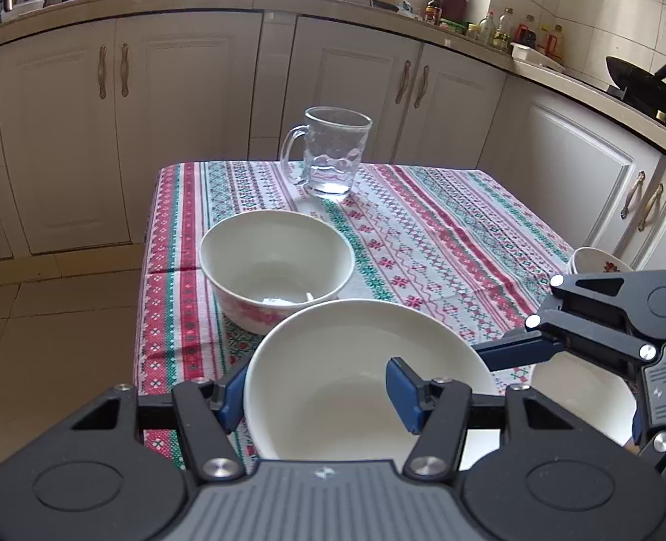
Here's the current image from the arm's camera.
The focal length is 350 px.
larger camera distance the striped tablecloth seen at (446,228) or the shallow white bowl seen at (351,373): striped tablecloth
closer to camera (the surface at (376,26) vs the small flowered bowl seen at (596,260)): small flowered bowl seen at (596,260)
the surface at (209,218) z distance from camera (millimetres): 347
